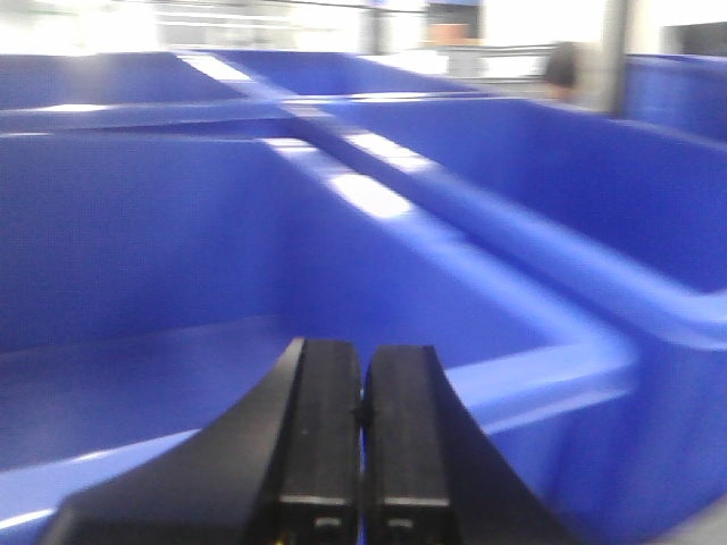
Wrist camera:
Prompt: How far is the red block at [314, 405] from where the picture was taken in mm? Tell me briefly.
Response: I don't see any red block in this image.

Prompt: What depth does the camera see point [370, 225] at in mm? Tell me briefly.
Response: 345 millimeters or so.

